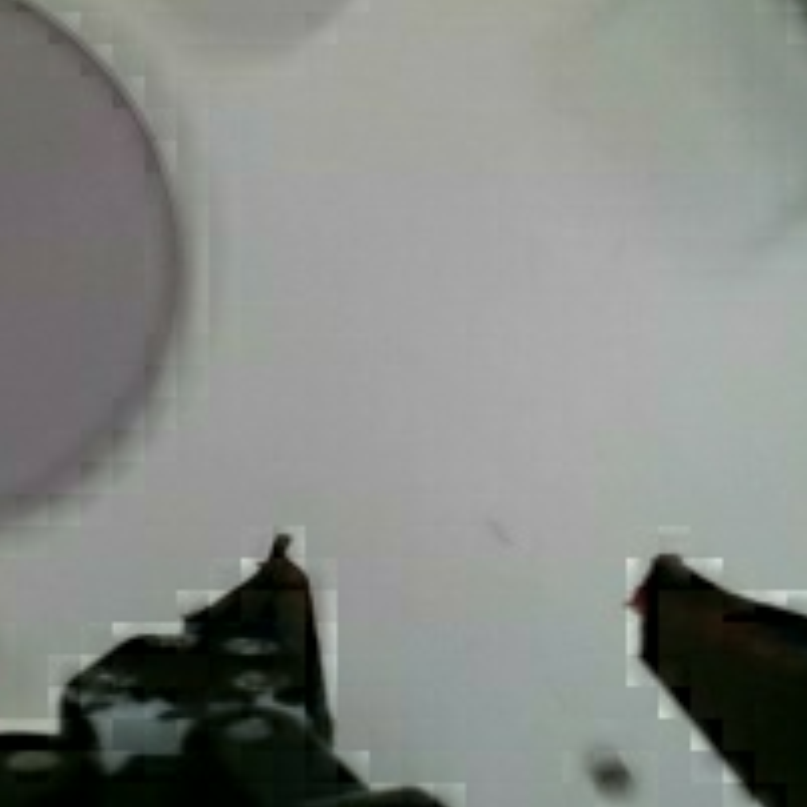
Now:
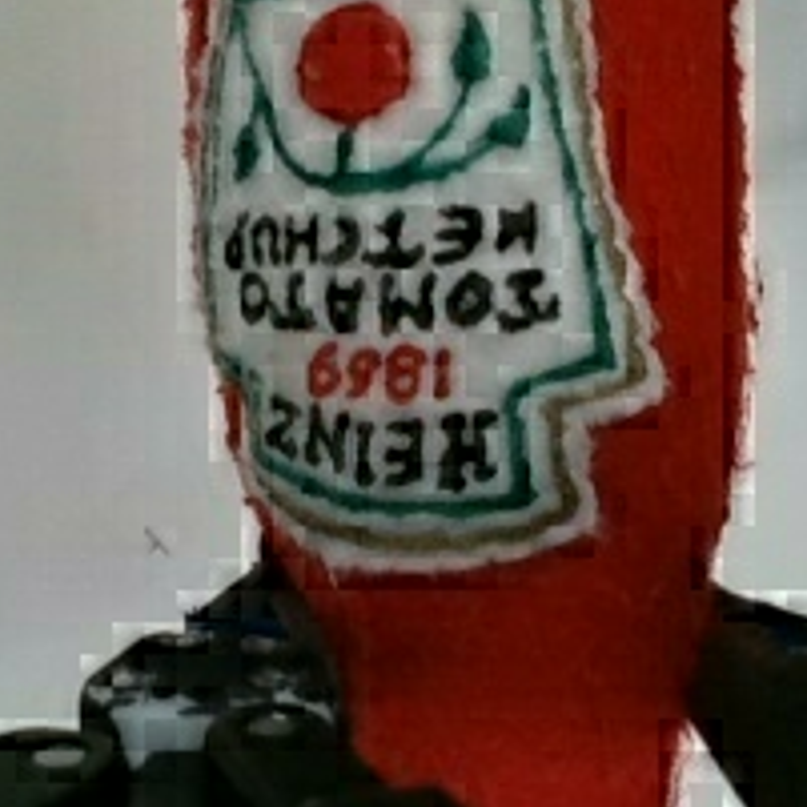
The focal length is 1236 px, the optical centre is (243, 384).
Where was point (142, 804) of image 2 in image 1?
on the gripper
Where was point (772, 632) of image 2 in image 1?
on the gripper
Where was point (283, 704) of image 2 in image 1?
on the gripper
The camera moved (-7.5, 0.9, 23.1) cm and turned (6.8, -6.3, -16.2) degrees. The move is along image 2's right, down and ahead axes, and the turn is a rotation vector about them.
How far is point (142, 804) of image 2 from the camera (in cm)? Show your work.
In image 1: it moves with the camera, so can't triangulate
Estimated depth ≈ 10.6 cm
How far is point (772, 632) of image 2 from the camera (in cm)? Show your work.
In image 1: it moves with the camera, so can't triangulate
Estimated depth ≈ 14.0 cm
